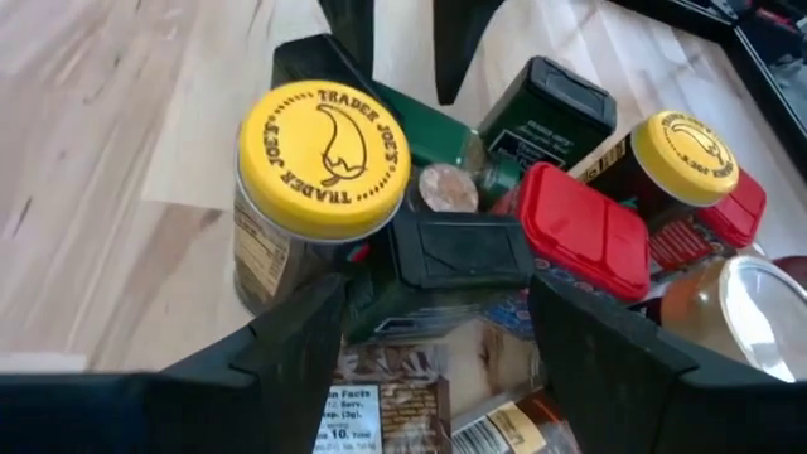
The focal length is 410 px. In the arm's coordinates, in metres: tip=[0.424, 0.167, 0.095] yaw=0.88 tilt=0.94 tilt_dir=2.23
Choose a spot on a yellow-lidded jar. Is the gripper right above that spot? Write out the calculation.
Yellow-lidded jar: at (320, 159)
Spot straight below the gripper: (363, 370)
Gap right in the image ≈ -0.036 m
Gap up in the image ≈ 0.033 m
Image right, in the arm's axes = (cos(yaw), sin(yaw)) = (cos(0.88), sin(0.88)) = (0.637, 0.771)
Image up, in the arm's axes = (-sin(yaw), cos(yaw)) = (-0.771, 0.637)
Move = gap right * image right + gap up * image up = -0.036 * (0.637, 0.771) + 0.033 * (-0.771, 0.637) = (-0.048, -0.007) m
Target = tip + move = (0.424, 0.167) + (-0.048, -0.007) = (0.376, 0.160) m
Length of the move = sqrt((-0.048)^2 + (-0.007)^2) = 0.049 m
Lined up (within 0.02 m)? 0.049 >= 0.02, so no
